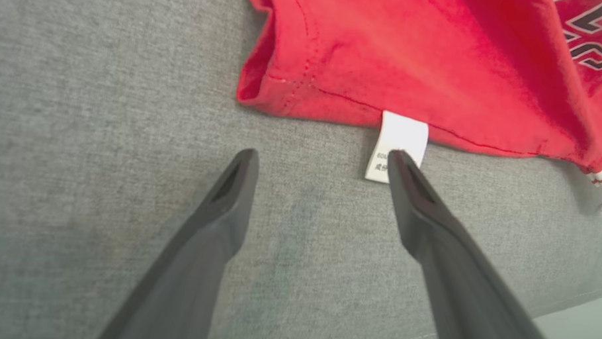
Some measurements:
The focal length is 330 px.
Input: How far does the spot at pixel (539, 216) lie from the point of view of this shot? Answer in cm. A rough figure will do.
Output: Approximately 22 centimetres.
Input: How far from the spot at pixel (141, 3) is the spot at pixel (278, 259)? Answer in cm. A rough figure will do.
Output: Approximately 10 centimetres.
Input: Which one's further back, the spot at pixel (535, 285) or the spot at pixel (141, 3)?
Output: The spot at pixel (535, 285).
Input: What's the length of the vector from the spot at pixel (535, 285) to the spot at pixel (165, 81)? Answer in cm. A rough figure will do.
Output: Approximately 26 centimetres.
Input: Compare the depth of the spot at pixel (212, 213) and the spot at pixel (165, 81); which is closer to the camera?
Output: The spot at pixel (212, 213).
Input: The spot at pixel (278, 259) vs the spot at pixel (114, 47), which is nearer the lens?
Output: The spot at pixel (114, 47).
